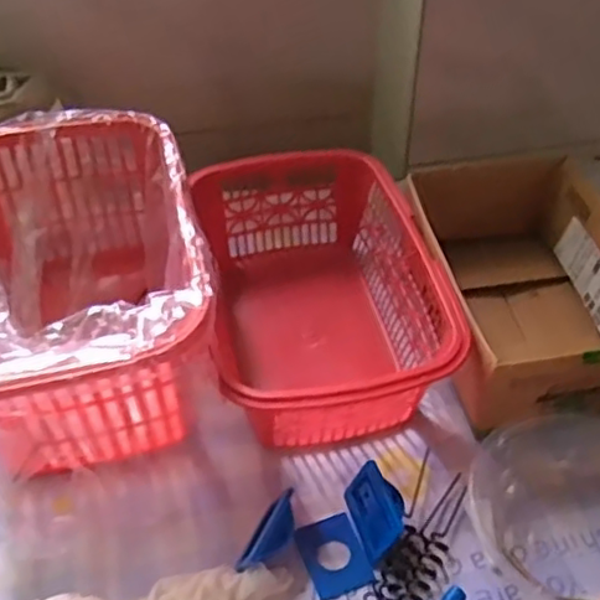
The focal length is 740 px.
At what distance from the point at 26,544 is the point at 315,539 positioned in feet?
0.514

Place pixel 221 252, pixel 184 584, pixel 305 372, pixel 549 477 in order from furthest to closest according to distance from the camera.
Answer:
pixel 221 252, pixel 305 372, pixel 549 477, pixel 184 584

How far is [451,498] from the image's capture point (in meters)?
0.420

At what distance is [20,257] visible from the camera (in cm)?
49.0

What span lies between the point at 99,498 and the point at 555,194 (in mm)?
374

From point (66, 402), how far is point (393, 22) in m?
0.392

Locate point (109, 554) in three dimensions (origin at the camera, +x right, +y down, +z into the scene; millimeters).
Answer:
(-102, 137, 403)

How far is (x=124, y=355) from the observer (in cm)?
34.9

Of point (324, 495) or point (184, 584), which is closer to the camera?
point (184, 584)

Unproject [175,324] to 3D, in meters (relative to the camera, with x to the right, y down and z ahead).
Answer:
(-0.060, 0.012, 0.359)

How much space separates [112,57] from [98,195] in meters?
0.138

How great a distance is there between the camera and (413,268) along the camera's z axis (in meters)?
0.473

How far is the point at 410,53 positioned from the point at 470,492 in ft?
1.110

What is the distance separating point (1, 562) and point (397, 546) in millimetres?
212

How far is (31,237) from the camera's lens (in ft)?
1.620

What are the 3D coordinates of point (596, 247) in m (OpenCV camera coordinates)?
(0.203, -0.036, 0.499)

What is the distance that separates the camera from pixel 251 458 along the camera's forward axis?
446mm

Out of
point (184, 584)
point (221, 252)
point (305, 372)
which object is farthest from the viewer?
point (221, 252)

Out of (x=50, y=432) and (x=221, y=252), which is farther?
(x=221, y=252)

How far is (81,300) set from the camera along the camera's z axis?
0.517 m

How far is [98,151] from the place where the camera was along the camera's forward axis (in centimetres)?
51.6

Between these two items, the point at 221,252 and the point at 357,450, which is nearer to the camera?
the point at 357,450

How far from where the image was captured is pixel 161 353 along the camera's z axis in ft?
1.165
